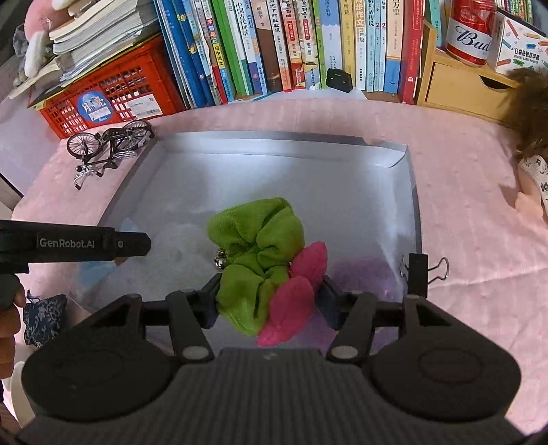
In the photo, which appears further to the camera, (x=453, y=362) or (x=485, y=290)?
(x=485, y=290)

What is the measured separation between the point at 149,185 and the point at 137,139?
0.353 ft

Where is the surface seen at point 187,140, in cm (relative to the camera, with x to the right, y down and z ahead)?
(-10.3, -9.6, 29.6)

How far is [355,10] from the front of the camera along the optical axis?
0.807ft

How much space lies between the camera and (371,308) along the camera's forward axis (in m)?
0.080

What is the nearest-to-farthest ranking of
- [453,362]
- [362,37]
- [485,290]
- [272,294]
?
[453,362]
[272,294]
[485,290]
[362,37]

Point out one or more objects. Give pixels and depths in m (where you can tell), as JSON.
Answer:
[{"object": "blue pouch", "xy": [45, 318]}, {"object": "binder clip", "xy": [420, 274], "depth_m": 0.155}]

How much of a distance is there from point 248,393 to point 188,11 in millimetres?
382

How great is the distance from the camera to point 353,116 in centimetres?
30.9

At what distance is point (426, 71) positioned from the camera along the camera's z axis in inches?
10.30

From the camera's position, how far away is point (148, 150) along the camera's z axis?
288 mm

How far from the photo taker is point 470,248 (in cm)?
18.8

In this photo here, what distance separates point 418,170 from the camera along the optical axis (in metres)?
0.245

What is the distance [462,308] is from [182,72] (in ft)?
1.506

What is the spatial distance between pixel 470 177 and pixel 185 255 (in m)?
0.325

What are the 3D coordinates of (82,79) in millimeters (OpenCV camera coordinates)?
(-326, -238, 301)

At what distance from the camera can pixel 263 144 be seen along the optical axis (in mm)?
271

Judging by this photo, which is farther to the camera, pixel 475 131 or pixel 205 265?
pixel 475 131
